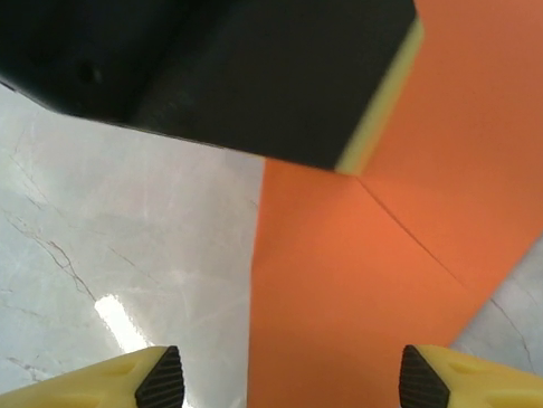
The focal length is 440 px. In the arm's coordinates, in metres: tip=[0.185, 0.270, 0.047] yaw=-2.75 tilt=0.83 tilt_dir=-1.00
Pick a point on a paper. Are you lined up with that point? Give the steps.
Paper: at (401, 268)
Spot straight below the gripper: (316, 367)
Gap right in the picture ≈ 0.027 m
Gap up in the picture ≈ 0.028 m
Picture right, in the arm's axes = (cos(yaw), sin(yaw)) = (cos(-2.75), sin(-2.75)) = (-0.924, -0.382)
Picture up, in the arm's axes = (-sin(yaw), cos(yaw)) = (0.382, -0.924)
Move = gap right × picture right + gap up × picture up = 0.027 × (-0.924, -0.382) + 0.028 × (0.382, -0.924) = (-0.014, -0.036) m
Goal = tip + move = (0.185, 0.270) + (-0.014, -0.036) = (0.171, 0.234) m
Length of the move = √((-0.014)² + (-0.036)²) = 0.039 m
Lined up (within 0.02 m)? 0.039 ≥ 0.02, so no
